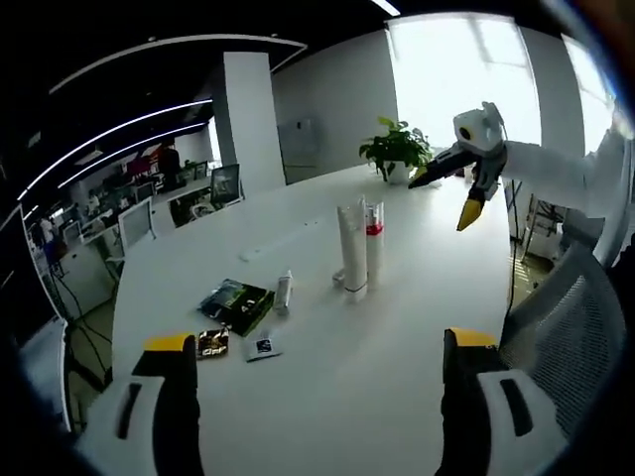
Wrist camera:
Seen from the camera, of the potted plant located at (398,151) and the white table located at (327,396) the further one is the potted plant.
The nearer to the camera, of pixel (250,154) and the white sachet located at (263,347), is the white sachet located at (263,347).
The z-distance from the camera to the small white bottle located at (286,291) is 37.3 cm.
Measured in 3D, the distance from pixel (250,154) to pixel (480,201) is 294.2 cm.
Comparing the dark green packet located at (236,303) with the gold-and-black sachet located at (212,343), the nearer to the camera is the gold-and-black sachet.
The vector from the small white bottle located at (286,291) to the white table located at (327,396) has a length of 20.5 cm.
